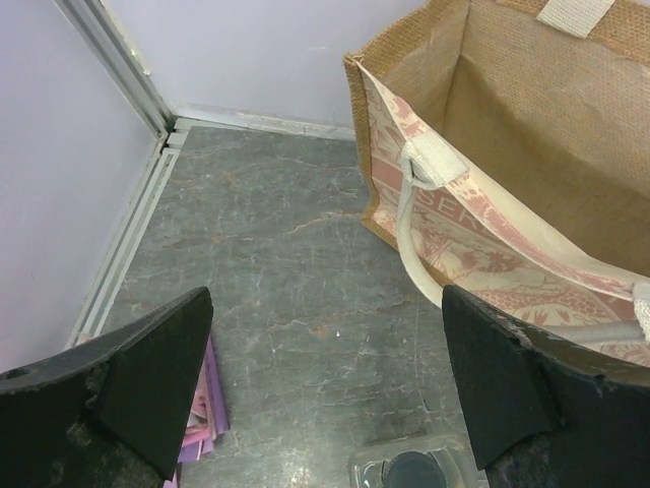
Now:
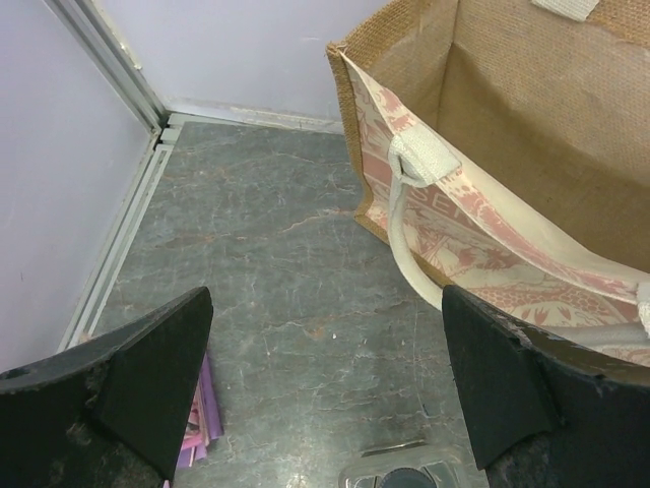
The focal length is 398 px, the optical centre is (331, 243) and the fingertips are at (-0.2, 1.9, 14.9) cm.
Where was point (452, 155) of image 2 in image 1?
[460, 161]
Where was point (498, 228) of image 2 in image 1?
[502, 229]
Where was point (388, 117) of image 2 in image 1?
[401, 123]
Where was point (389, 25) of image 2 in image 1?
[402, 38]
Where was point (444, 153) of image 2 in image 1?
[452, 158]
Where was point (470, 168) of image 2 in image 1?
[477, 173]
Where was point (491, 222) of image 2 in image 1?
[496, 223]
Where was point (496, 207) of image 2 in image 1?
[500, 210]
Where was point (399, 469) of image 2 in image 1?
[406, 452]
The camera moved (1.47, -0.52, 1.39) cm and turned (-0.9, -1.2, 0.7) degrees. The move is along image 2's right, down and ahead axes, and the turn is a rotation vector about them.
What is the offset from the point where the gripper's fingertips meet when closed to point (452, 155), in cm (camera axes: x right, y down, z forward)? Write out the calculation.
Match in image 1: (460, 161)
Lens distortion: small
Without the rotation = (460, 161) rotated by (0.9, 1.2, -0.7) degrees = (469, 152)
Disparity in x = 469 − 452 = 17 px
Pixels from centre = 469 − 331 = 138 px
Depth = (focal length × move right − pixels from centre × move ahead) / disparity = (398 × 1.47 − 138 × 1.39) / 17 = (585.06 − 191.82) / 17 = 393.24 / 17 = 23.1 cm
Right of the camera = (x − centre x) × depth / focal length = (452 − 331) × 23.1 / 398 = 7.0 cm
Down from the camera = (y − centre y) × depth / focal length = (155 − 243) × 23.1 / 398 = -5.1 cm
Offset = (right, down, depth) − fingertips = (7.0, -5.1, 23.1) − (-0.2, 1.9, 14.9) = (7.2, -7.0, 8.2) cm
Between the fingers? no
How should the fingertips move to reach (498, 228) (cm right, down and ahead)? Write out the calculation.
Match in image 1: (502, 229)
Lens distortion: small
Without the rotation = (502, 229) rotated by (0.9, 1.2, -0.7) degrees = (512, 220)
Disparity in x = 512 − 498 = 14 px
Pixels from centre = 512 − 331 = 181 px
Depth = (focal length × move right − pixels from centre × move ahead) / disparity = (398 × 1.47 − 181 × 1.39) / 14 = (585.06 − 251.59) / 14 = 333.47 / 14 = 23.8 cm
Right of the camera = (x − centre x) × depth / focal length = (498 − 331) × 23.8 / 398 = 10.0 cm
Down from the camera = (y − centre y) × depth / focal length = (228 − 243) × 23.8 / 398 = -0.9 cm
Offset = (right, down, depth) − fingertips = (10.0, -0.9, 23.8) − (-0.2, 1.9, 14.9) = (10.2, -2.8, 8.9) cm
Between the fingers? no
